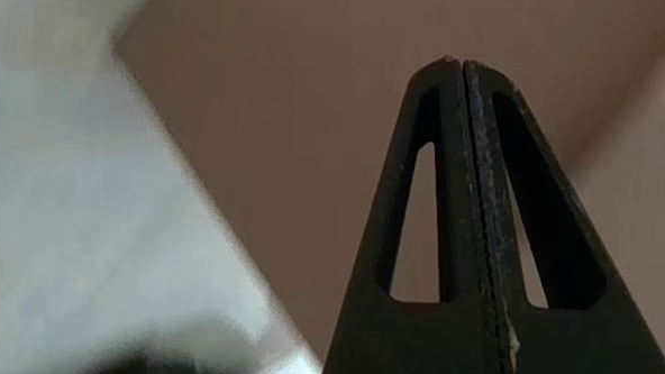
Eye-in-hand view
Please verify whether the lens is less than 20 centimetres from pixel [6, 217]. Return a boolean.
False

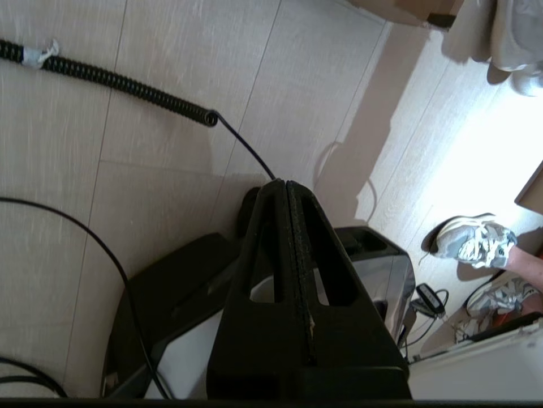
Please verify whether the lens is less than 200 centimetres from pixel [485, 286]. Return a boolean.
True

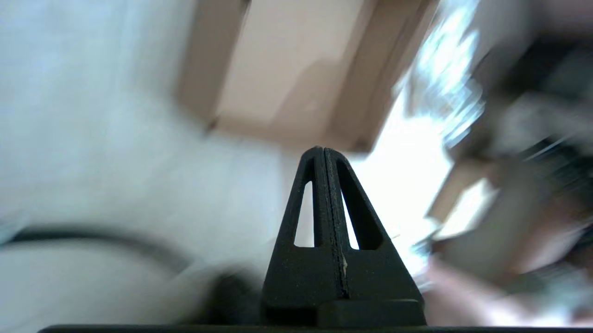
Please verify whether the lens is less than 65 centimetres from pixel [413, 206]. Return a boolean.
False

